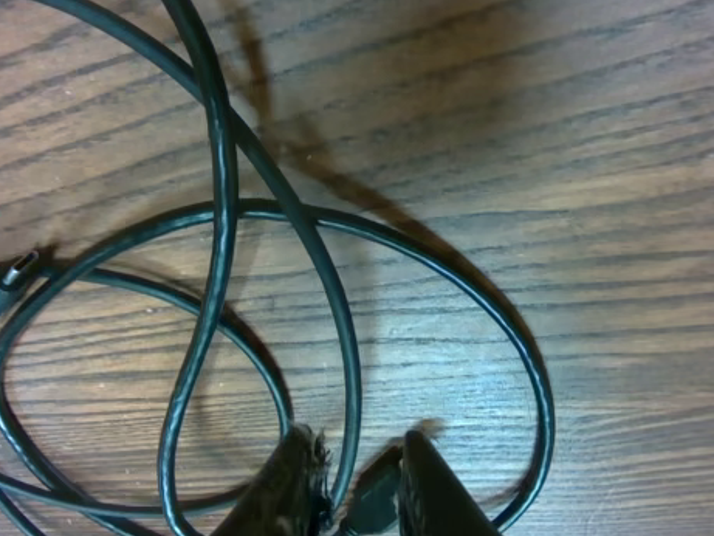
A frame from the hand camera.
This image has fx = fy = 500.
sensor-to-black plug at (372,498) distance: 6 inches
depth reading for the spot at (445,171): 5 inches
depth to the spot at (381,135): 4 inches
farther target (the spot at (465,186), the spot at (631,460)): the spot at (631,460)
